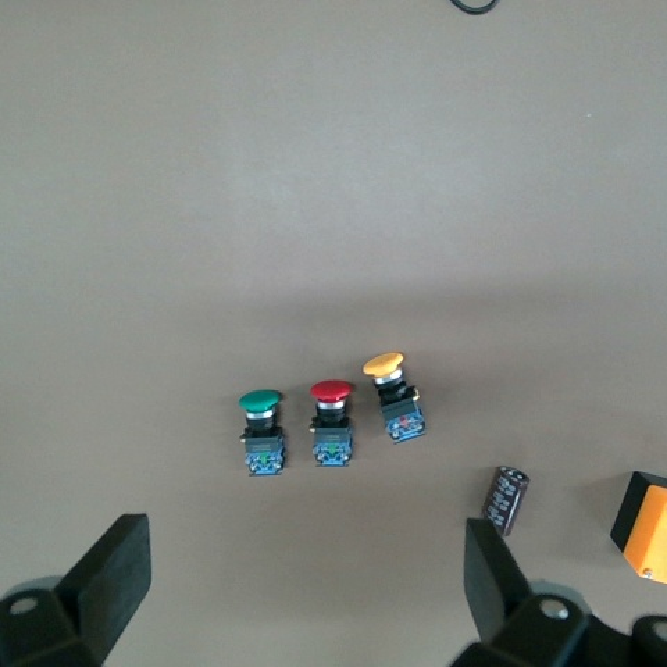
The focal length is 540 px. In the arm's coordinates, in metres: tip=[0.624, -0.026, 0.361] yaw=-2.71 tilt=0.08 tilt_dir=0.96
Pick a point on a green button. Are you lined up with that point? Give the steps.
Green button: pixel (256, 402)
Going straight down, the gripper lands at: (358, 339)
Offset right in the picture ≈ -0.097 m
Offset up in the picture ≈ -0.057 m
Picture right, in the arm's axes = (cos(yaw), sin(yaw)) = (cos(-2.71), sin(-2.71)) = (-0.908, -0.418)
Picture up, in the arm's axes = (-sin(yaw), cos(yaw)) = (0.418, -0.908)
Move = offset right · picture right + offset up · picture up = -0.097 · (-0.908, -0.418) + (-0.057) · (0.418, -0.908) = (0.064, 0.092) m
Target = tip + move = (0.624, -0.026) + (0.064, 0.092) = (0.688, 0.066) m
Distance to move = √(0.064² + 0.092²) = 0.112 m
Lined up (within 0.02 m)? 0.112 ≥ 0.02, so no
